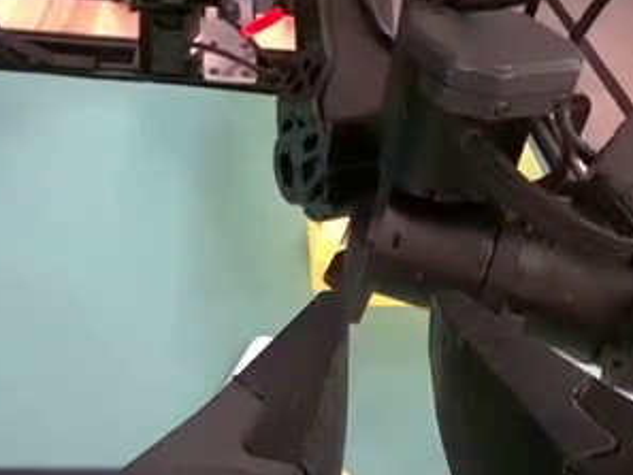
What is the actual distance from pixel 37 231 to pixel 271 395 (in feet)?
1.576

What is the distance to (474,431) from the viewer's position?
0.088m

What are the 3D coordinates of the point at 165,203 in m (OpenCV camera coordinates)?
(-0.118, -0.027, 0.547)

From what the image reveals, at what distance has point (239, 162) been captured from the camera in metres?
0.597

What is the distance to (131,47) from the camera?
26.88 inches

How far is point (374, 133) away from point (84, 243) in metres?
0.286

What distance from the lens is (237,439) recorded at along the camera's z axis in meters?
0.063

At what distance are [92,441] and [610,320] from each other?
288 millimetres

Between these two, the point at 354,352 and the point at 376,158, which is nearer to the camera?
the point at 376,158

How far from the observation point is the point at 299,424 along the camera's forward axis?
6.5 cm

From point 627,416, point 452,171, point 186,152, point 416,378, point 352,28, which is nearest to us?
point 627,416

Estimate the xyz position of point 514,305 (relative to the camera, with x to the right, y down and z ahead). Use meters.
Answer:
(0.078, 0.026, 0.270)

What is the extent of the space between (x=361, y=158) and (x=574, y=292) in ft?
0.341

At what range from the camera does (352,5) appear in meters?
0.313

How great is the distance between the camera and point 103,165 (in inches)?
22.47

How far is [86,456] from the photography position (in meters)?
0.393

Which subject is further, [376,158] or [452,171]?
[376,158]

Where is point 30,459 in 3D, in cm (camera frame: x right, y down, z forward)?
(-15.6, 12.1, 38.8)

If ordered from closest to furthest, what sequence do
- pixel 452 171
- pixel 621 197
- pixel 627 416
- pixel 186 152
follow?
1. pixel 627 416
2. pixel 452 171
3. pixel 621 197
4. pixel 186 152

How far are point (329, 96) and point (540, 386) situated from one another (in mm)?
245

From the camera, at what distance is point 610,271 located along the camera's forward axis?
0.848 ft

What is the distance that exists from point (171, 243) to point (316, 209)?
0.728 ft

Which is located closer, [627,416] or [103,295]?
[627,416]
